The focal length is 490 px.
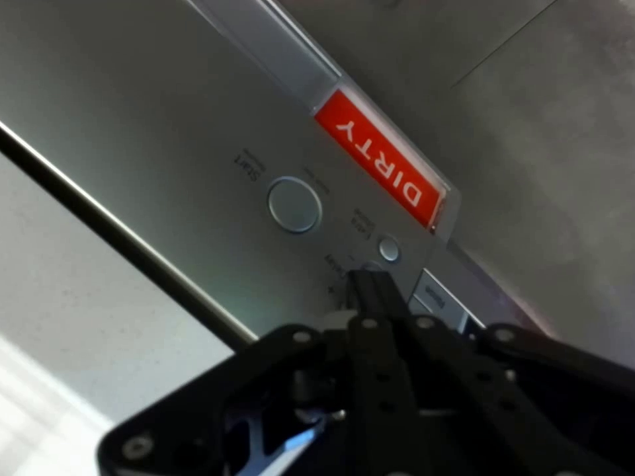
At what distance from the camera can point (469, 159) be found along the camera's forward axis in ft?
2.96

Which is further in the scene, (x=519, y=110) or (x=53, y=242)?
(x=519, y=110)

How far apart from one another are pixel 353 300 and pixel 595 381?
6.7cm

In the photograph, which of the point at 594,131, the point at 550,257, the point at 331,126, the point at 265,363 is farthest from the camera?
the point at 550,257

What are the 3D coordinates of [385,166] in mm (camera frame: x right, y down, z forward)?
(32, -34, 233)

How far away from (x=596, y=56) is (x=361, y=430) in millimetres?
871

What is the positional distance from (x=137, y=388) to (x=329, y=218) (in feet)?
0.30

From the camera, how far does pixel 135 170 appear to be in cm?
15.2

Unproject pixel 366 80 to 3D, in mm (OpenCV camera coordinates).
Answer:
(84, -276, 862)

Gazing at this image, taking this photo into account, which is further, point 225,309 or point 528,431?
point 225,309

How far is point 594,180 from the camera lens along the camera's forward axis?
878mm

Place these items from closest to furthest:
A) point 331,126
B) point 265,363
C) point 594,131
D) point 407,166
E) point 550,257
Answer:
point 265,363
point 331,126
point 407,166
point 594,131
point 550,257

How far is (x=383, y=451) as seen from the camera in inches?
2.99

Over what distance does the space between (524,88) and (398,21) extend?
0.24 meters

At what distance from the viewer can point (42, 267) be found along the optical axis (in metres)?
0.12

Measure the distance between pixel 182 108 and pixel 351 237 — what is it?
0.257 feet

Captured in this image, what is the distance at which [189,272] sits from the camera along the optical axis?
0.493 ft

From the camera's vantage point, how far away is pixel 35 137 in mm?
139

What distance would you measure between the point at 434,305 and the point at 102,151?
0.14 meters

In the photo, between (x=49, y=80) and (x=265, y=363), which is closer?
(x=265, y=363)

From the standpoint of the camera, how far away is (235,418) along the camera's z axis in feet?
0.31

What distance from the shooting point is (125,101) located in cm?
15.8

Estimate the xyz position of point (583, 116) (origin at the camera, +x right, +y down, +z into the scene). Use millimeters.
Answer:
(434, -200, 827)
